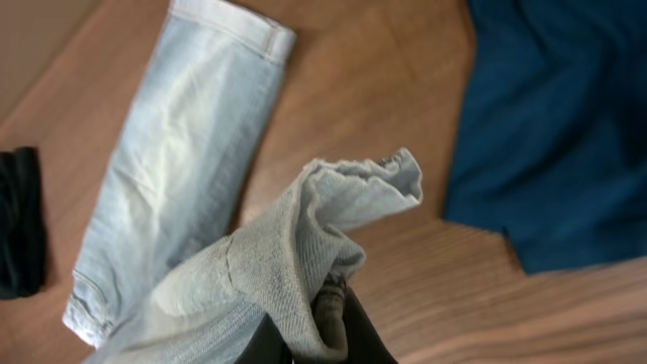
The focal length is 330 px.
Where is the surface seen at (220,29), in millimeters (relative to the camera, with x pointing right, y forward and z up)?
(-123, 404, 187)

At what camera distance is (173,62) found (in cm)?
43.6

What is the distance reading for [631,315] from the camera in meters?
0.251

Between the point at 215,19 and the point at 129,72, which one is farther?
the point at 129,72

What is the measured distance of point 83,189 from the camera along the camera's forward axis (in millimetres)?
517

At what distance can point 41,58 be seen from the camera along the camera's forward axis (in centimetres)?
53.5

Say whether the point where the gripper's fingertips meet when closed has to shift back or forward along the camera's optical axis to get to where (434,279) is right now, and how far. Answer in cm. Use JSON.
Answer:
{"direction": "forward", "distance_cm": 21.3}

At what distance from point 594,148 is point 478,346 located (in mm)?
192

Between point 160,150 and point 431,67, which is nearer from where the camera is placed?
point 431,67

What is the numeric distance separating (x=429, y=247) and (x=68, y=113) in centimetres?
58.7

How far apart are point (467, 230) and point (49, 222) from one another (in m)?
0.653

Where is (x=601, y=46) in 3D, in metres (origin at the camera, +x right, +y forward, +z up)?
(0.216, 0.250, 0.104)

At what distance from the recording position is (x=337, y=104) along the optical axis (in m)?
0.344

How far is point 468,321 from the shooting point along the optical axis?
0.296 m

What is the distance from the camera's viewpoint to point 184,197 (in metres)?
0.432

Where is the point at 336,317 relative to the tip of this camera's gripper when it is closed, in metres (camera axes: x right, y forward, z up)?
(0.004, -0.018, 0.003)

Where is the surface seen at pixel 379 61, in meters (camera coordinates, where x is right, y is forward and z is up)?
(0.059, 0.326, 0.119)

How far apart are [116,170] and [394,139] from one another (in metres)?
0.409

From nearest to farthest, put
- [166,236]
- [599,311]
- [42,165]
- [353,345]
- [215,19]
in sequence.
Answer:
[353,345] < [599,311] < [215,19] < [166,236] < [42,165]

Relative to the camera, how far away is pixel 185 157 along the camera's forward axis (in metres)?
0.430

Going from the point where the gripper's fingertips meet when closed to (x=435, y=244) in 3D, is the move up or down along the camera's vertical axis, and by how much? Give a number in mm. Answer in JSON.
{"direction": "down", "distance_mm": 25}

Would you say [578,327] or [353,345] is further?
[578,327]

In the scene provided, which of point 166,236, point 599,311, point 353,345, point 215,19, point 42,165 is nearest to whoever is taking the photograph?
point 353,345

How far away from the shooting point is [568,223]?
25.7cm

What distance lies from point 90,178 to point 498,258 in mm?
568

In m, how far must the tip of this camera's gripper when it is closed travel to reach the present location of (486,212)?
0.237

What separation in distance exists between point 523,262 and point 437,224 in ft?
0.246
